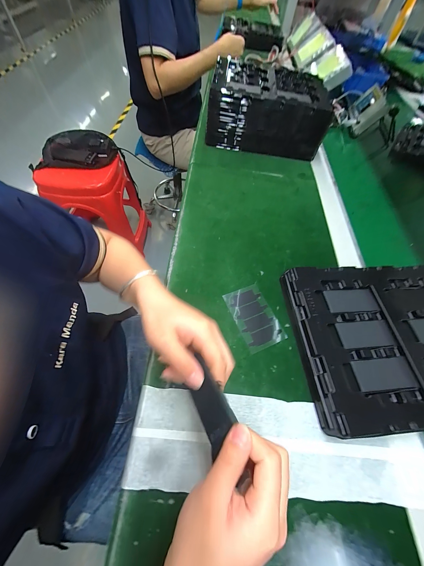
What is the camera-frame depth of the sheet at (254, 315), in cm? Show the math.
Edges: (241, 288), (270, 346)
Physical span parallel to the image plane ≈ 9.8 cm
Span in the image = sqrt((270 - 241)^2 + (346 - 288)^2) = 65 px
Focal length ≈ 210 px
Distance from the camera = focal length * physical span / span in the image = 210 * 9.8 / 65 = 31.7 cm
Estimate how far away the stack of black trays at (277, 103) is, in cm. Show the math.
Edges: (208, 98), (332, 118)
Physical span parallel to the image plane ≈ 33.9 cm
Span in the image = sqrt((332 - 208)^2 + (118 - 98)^2) = 126 px
Distance from the camera = focal length * physical span / span in the image = 210 * 33.9 / 126 = 56.5 cm
